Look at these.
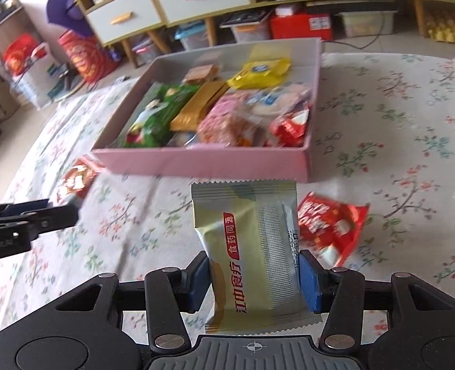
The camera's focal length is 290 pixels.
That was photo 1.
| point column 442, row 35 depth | 759 mm. |
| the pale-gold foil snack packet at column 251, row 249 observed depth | 132 mm. |
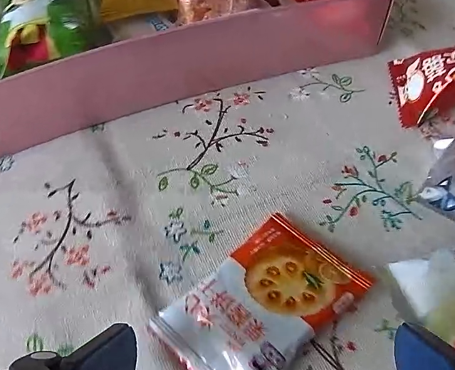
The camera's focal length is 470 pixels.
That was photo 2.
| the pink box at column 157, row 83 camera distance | 223 mm. |
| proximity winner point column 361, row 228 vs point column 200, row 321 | Point column 200, row 321. |
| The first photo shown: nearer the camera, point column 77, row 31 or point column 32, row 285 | Point column 32, row 285. |
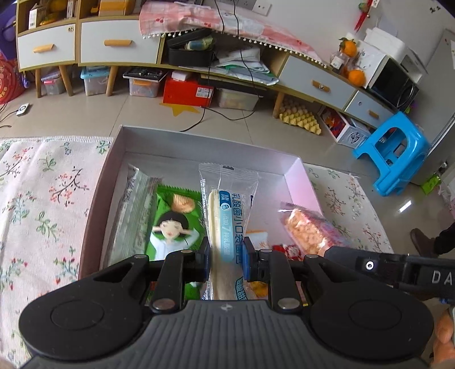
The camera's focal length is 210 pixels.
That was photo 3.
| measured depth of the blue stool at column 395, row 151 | 1159 mm. |
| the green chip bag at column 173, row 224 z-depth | 172 mm. |
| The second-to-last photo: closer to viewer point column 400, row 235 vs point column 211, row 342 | Point column 211, row 342. |
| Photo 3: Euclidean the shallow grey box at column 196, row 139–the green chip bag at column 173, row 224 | 126 mm. |
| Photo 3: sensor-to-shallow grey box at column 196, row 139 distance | 257 mm. |
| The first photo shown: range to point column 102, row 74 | 1417 mm. |
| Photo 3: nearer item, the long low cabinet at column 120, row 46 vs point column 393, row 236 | The long low cabinet at column 120, row 46. |
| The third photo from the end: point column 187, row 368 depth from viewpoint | 49 mm. |
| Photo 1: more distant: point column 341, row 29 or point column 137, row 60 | Point column 137, row 60. |
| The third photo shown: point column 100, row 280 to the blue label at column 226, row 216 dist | 90 mm. |
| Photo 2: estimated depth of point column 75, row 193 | 203 mm. |
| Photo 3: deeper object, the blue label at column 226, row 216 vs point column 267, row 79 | Point column 267, row 79. |
